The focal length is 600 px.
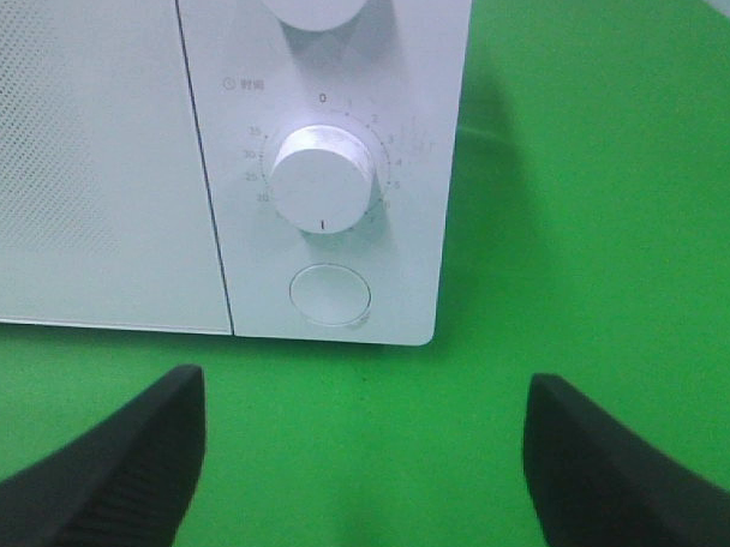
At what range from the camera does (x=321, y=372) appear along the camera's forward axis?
0.282 metres

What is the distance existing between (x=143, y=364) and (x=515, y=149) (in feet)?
1.015

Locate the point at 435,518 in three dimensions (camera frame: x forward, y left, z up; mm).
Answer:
(228, -26, -92)

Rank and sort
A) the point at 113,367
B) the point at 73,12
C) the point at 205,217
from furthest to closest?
the point at 113,367, the point at 205,217, the point at 73,12

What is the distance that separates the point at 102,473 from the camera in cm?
8.2

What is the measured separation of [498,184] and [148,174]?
25.9 centimetres

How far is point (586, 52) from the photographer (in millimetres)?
620

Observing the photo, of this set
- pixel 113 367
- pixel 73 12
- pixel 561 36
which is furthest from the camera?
pixel 561 36

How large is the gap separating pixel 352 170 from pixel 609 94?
423 millimetres

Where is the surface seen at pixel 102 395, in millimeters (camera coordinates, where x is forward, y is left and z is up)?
(271, 116, -54)

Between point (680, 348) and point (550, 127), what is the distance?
24.4 centimetres

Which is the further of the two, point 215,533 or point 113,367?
point 113,367

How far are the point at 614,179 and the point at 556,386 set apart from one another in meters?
0.354

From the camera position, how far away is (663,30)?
0.677 metres

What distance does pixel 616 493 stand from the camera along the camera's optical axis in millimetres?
85

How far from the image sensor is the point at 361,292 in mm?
255

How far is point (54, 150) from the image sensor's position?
0.738 feet

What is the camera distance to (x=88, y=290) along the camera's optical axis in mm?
267

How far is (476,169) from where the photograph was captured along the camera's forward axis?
16.94 inches

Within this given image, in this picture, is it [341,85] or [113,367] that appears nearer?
[341,85]

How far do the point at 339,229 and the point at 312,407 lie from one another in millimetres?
90

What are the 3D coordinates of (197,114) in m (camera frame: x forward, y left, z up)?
(0.211, 0.059, 0.056)

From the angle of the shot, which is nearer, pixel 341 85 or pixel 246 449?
pixel 341 85
